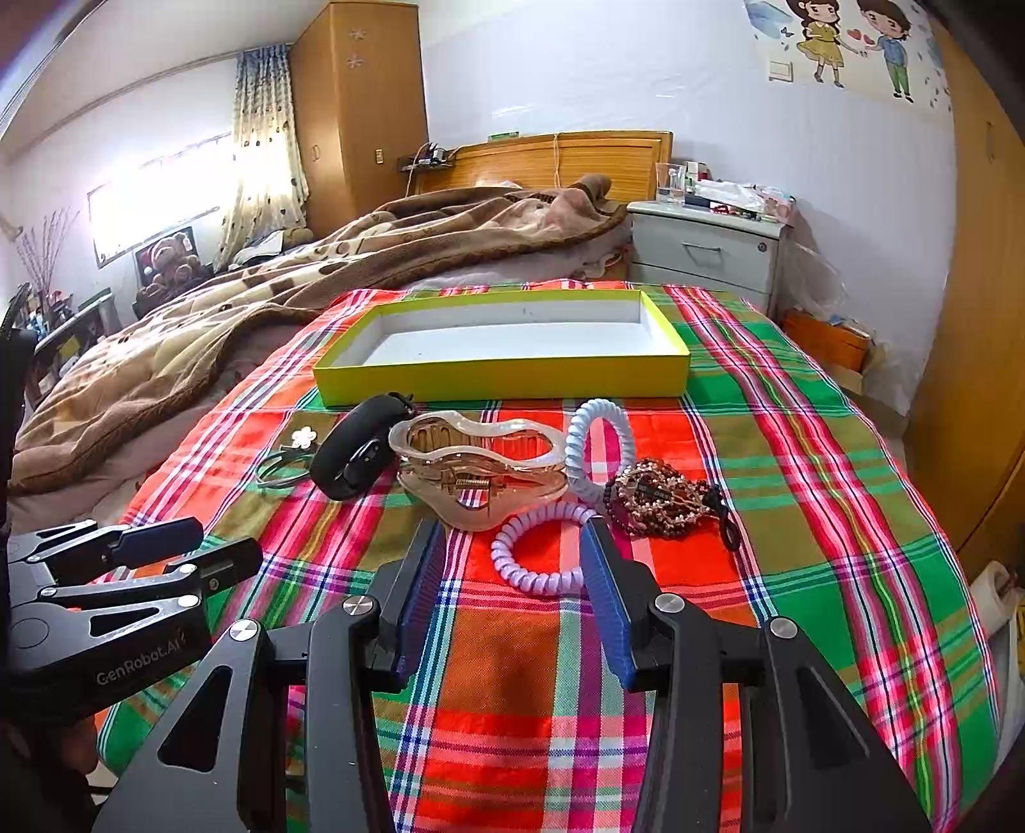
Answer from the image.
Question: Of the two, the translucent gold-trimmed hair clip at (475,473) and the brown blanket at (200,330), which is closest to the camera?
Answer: translucent gold-trimmed hair clip

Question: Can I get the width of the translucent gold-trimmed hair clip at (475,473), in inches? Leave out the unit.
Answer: 2.2

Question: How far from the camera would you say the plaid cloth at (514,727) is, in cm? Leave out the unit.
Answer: 10.8

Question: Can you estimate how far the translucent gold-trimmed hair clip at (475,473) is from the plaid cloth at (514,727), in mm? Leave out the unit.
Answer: 110

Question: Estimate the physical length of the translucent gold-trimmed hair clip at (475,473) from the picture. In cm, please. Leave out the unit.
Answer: 8.3

